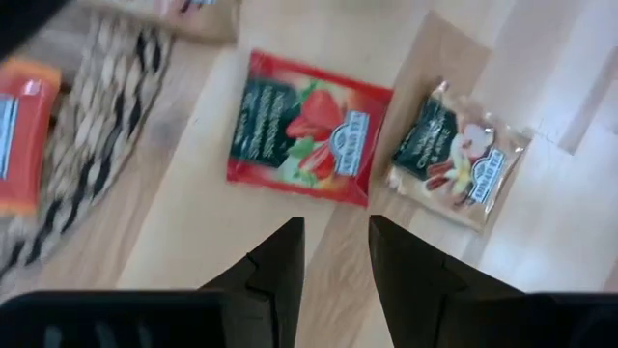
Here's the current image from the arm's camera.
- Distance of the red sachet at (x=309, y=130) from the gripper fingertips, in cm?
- about 6.4cm
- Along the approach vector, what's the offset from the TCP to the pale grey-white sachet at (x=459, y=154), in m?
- about 0.080m
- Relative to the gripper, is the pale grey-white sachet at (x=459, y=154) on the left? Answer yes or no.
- no
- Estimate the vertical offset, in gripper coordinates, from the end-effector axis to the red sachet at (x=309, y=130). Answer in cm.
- up 2.3cm
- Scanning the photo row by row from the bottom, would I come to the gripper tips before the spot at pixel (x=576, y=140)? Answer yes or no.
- yes
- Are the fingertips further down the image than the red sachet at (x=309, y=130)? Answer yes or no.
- yes
